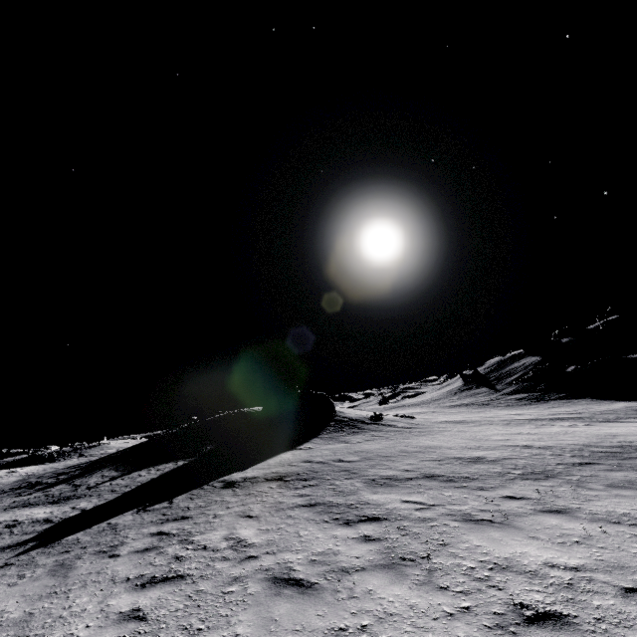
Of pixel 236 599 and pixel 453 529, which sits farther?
pixel 453 529

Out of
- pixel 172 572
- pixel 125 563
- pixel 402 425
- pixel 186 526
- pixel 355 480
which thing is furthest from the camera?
pixel 402 425

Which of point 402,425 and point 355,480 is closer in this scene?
point 355,480

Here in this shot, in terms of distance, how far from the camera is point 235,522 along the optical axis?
844 cm

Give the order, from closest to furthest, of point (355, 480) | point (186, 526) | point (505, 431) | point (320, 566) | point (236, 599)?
point (236, 599) → point (320, 566) → point (186, 526) → point (355, 480) → point (505, 431)

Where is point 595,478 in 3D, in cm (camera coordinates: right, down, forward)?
(768, 443, 883)

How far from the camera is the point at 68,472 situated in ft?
81.1

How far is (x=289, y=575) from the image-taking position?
5.35 meters

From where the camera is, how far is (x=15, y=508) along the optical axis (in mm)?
15070

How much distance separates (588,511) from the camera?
22.0ft

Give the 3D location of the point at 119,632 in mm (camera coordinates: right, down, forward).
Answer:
(-2808, 4441, 4504)

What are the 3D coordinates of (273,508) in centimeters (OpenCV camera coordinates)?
(-131, 548, 921)

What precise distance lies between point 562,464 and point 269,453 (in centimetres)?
1380

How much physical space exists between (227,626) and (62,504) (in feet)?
49.3

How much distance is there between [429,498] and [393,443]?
9.60m

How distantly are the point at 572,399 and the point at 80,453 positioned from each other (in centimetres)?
6842

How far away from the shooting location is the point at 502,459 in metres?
12.0

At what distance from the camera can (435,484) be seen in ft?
31.7

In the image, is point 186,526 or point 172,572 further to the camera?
point 186,526

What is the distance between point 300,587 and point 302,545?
5.22ft

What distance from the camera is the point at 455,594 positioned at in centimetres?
436

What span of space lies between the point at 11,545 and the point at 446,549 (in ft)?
40.9

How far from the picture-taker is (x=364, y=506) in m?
8.34
